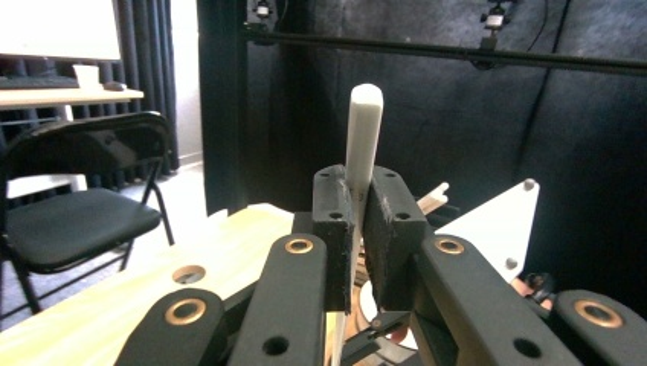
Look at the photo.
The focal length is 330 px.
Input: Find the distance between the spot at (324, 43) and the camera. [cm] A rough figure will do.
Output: 128 cm
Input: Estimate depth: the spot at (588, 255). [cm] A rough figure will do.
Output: 116 cm
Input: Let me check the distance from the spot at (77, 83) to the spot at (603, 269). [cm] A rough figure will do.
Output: 217 cm
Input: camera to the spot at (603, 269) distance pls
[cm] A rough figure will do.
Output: 116 cm
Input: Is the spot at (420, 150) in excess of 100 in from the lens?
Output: no
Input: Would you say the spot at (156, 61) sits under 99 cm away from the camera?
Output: no
